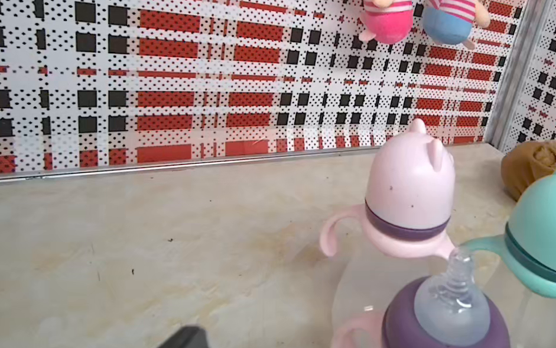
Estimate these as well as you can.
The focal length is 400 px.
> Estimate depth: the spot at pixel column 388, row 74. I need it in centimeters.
Somewhere near 70.4 cm.
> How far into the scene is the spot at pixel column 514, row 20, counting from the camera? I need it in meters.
0.721 m.
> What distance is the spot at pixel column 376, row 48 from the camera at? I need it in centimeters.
I'd estimate 66.8 cm.
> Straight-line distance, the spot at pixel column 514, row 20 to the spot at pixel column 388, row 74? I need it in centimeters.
Roughly 31.8 cm in a straight line.
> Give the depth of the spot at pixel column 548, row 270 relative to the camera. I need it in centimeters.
Approximately 25.7 cm.
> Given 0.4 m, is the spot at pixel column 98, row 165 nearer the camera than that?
no
